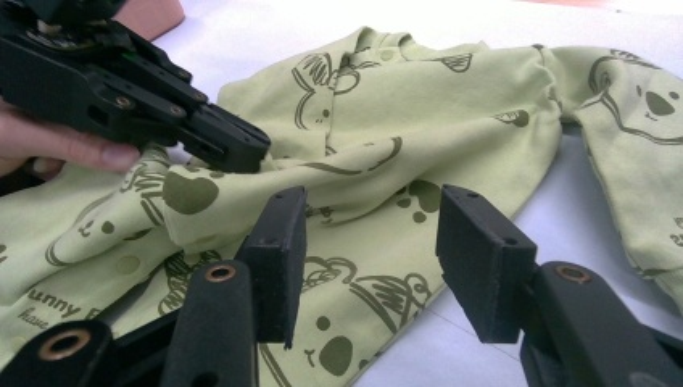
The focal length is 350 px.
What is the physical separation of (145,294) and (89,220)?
55mm

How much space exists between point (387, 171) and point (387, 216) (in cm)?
2.7

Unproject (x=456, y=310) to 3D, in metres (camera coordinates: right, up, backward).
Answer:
(0.053, -0.054, -0.159)

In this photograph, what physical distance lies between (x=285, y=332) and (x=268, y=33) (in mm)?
358

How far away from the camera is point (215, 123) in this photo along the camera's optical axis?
0.18m

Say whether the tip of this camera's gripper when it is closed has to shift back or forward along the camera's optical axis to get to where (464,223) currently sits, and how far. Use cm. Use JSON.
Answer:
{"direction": "back", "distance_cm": 2.6}

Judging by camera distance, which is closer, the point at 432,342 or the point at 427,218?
the point at 432,342

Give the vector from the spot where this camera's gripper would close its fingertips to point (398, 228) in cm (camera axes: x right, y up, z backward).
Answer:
(2.2, -1.2, -7.4)

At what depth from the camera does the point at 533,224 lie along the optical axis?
0.18m

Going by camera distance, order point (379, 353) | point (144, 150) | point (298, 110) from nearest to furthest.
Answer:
point (379, 353) → point (144, 150) → point (298, 110)

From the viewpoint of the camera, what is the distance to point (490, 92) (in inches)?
8.72

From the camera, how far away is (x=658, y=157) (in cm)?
16.7

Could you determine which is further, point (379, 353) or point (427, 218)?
point (427, 218)

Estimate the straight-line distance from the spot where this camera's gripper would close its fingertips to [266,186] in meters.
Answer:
0.06

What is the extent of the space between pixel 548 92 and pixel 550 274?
7.07 inches

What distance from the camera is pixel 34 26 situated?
154mm

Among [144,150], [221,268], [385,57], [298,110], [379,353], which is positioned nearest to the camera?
[221,268]

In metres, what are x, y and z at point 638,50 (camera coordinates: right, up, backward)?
(0.212, 0.101, -0.248)

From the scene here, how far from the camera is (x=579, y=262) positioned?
163mm

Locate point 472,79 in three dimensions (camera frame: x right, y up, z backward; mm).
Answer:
(84, 72, -222)

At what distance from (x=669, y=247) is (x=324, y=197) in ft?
0.50

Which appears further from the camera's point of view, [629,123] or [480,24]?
[480,24]

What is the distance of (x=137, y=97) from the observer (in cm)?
15.9

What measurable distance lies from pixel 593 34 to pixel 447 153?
0.19m

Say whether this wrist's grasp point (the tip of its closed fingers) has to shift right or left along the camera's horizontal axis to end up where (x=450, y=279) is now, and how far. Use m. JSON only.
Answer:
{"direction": "right", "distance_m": 0.021}

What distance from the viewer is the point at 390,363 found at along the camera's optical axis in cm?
15.1

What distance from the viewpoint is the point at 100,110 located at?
156 millimetres
